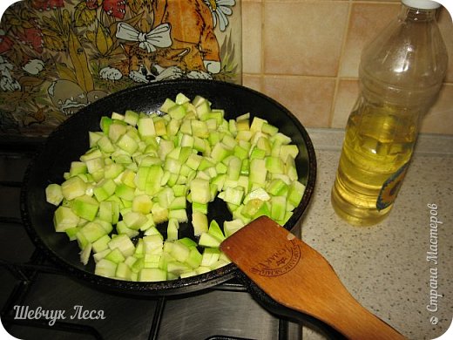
Distance of the yellow cooking oil located at (373, 162) relative to the pan rim located at (172, 283)?
22 cm

what depth is the pan rim at
46 cm

Tell me if the yellow cooking oil is nearer to the camera than 20 cm.
No

What distance separates the bottle label from the camera?
52 cm

Distance of the surface at (101, 23) from the lens?
57 cm

How far does the camera sit from the surface at (246, 196)?
55 cm

